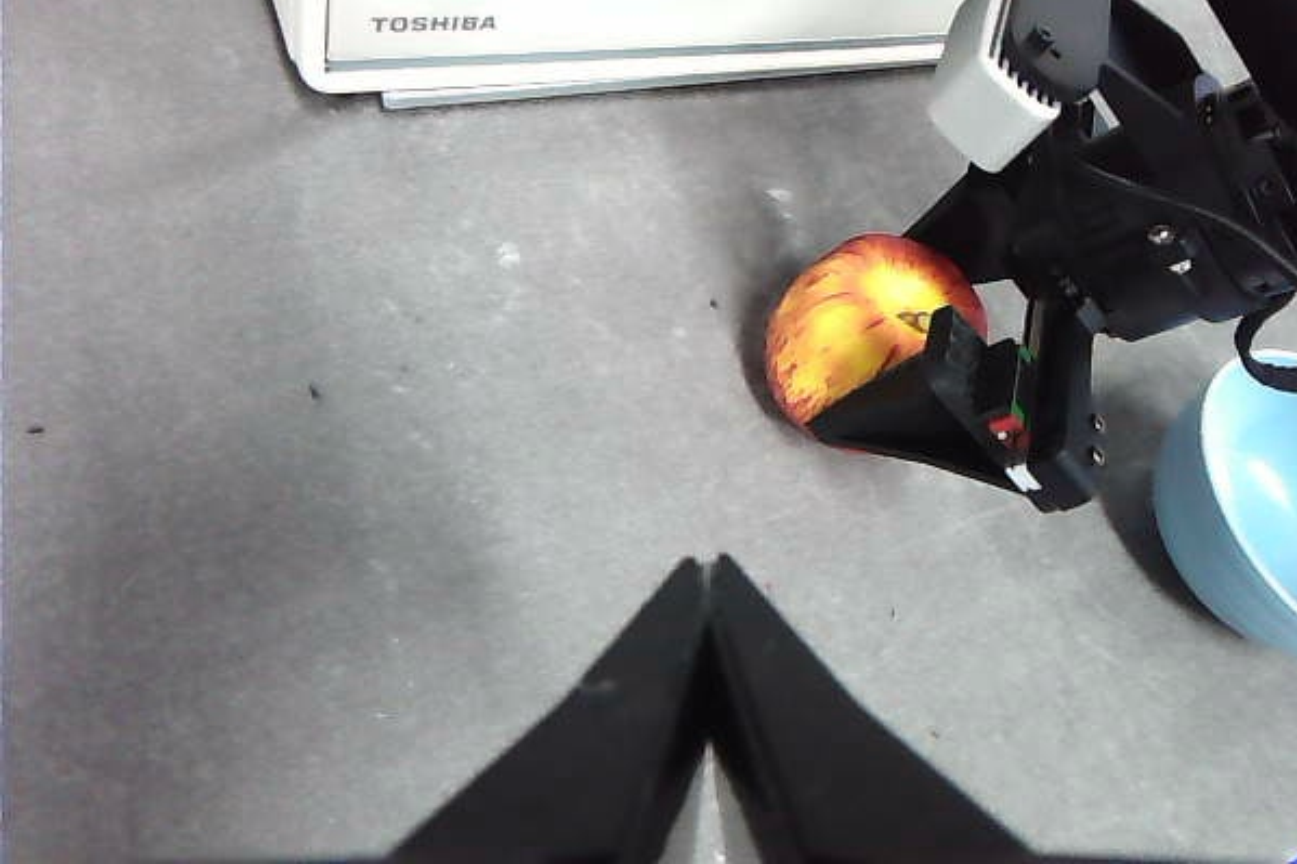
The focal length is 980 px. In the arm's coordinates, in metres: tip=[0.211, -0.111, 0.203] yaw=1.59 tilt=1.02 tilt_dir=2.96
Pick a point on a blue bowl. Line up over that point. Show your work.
Blue bowl: at (1267, 475)
Going straight down, the gripper lands at: (506, 844)
Offset right in the picture ≈ 0.309 m
Offset up in the picture ≈ 0.156 m
Picture right, in the arm's axes = (cos(yaw), sin(yaw)) = (cos(1.59), sin(1.59)) = (-0.019, 1.000)
Picture up, in the arm's axes = (-sin(yaw), cos(yaw)) = (-1.000, -0.019)
Move = offset right × picture right + offset up × picture up = 0.309 × (-0.019, 1.000) + 0.156 × (-1.000, -0.019) = (-0.162, 0.306) m
Target = tip + move = (0.211, -0.111) + (-0.162, 0.306) = (0.049, 0.195) m
Distance to move = √((-0.162)² + 0.306²) = 0.346 m
Lined up before the move (within 0.02 m)? 0.346 ≥ 0.02, so no
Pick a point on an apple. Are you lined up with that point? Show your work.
Apple: at (849, 321)
Going straight down, the gripper lands at: (506, 844)
Offset right in the picture ≈ 0.086 m
Offset up in the picture ≈ 0.148 m
Picture right, in the arm's axes = (cos(yaw), sin(yaw)) = (cos(1.59), sin(1.59)) = (-0.019, 1.000)
Picture up, in the arm's axes = (-sin(yaw), cos(yaw)) = (-1.000, -0.019)
Move = offset right × picture right + offset up × picture up = 0.086 × (-0.019, 1.000) + 0.148 × (-1.000, -0.019) = (-0.150, 0.083) m
Target = tip + move = (0.211, -0.111) + (-0.150, 0.083) = (0.061, -0.028) m
Distance to move = √((-0.150)² + 0.083²) = 0.171 m
Lined up (within 0.02 m)? 0.171 ≥ 0.02, so no
